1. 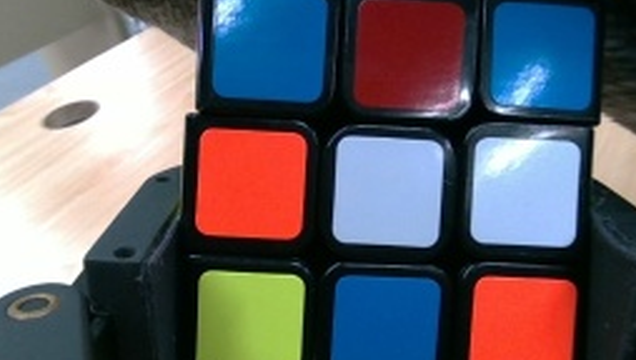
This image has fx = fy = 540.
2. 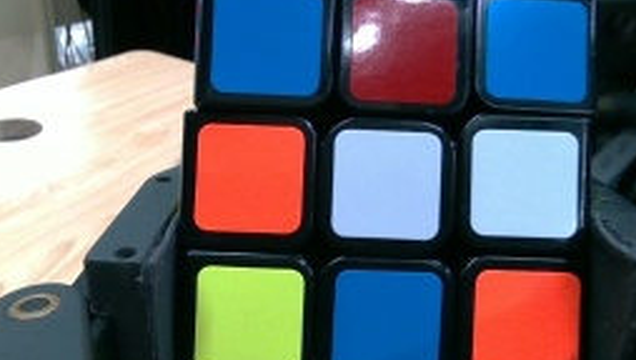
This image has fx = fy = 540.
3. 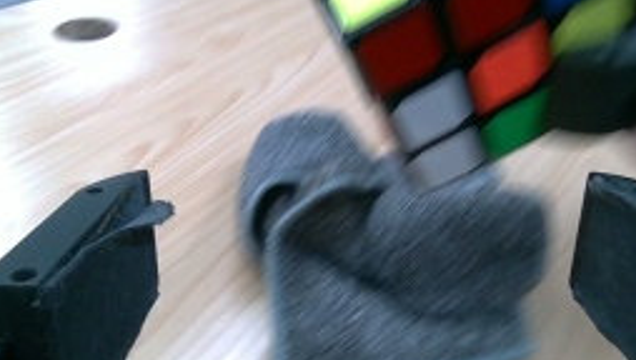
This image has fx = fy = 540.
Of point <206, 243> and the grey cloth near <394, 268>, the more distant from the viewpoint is point <206, 243>.
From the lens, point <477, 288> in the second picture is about 8.3 cm away.
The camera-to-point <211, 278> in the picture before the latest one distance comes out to 8.3 cm.
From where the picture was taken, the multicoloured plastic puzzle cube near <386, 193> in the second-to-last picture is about 8.3 cm away.
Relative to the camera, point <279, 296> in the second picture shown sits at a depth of 8.2 cm.
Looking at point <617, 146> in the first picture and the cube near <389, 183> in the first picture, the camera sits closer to the cube near <389, 183> in the first picture.
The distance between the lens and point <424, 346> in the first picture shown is 8.4 cm.
